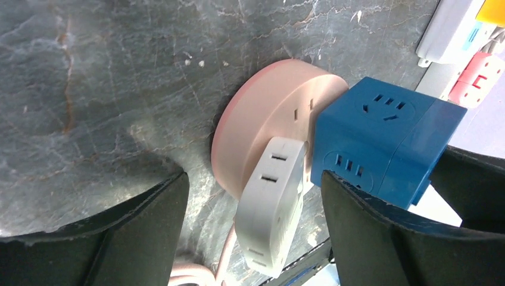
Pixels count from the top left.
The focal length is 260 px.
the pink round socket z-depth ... 12.5 cm.
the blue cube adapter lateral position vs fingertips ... Right: 6.8 cm.
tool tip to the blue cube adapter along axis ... 0.9 cm.
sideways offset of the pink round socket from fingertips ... Right: 1.3 cm.
